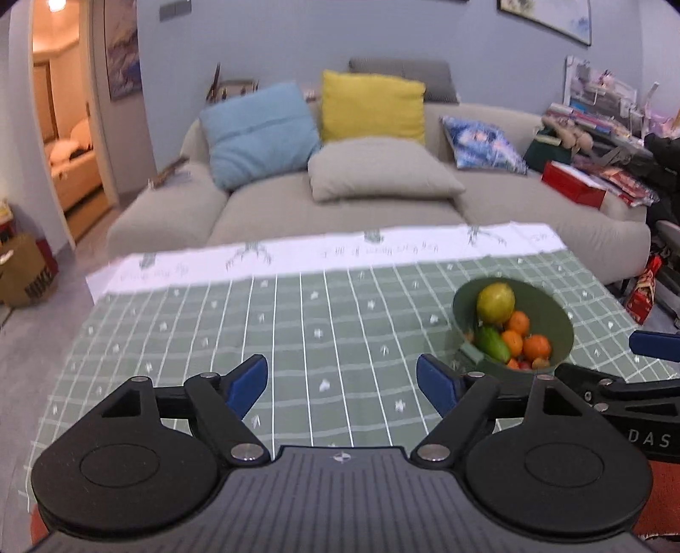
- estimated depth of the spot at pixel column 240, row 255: 27 in.
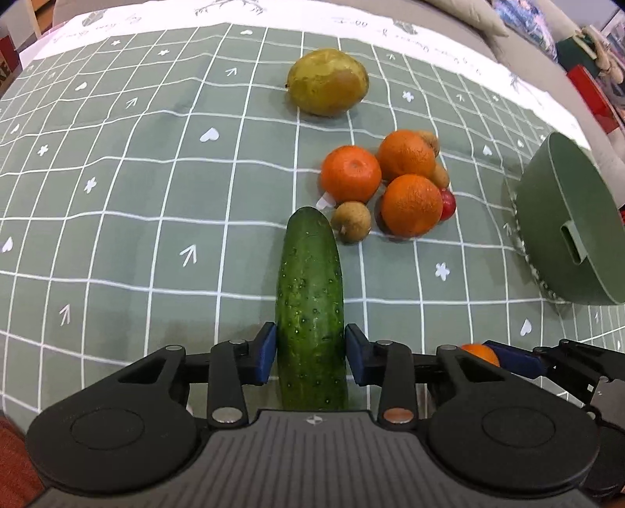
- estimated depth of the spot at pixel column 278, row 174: 8 in.
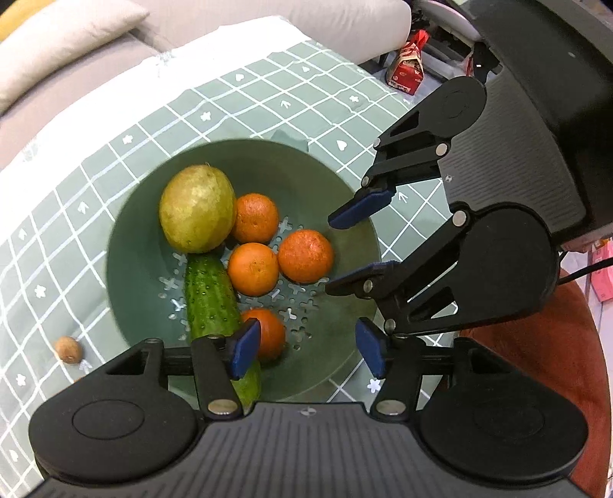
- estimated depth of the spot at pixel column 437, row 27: 47 in.
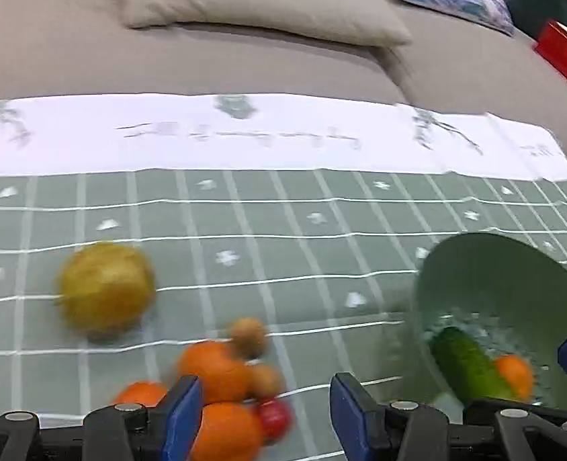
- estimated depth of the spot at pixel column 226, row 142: 21 in.
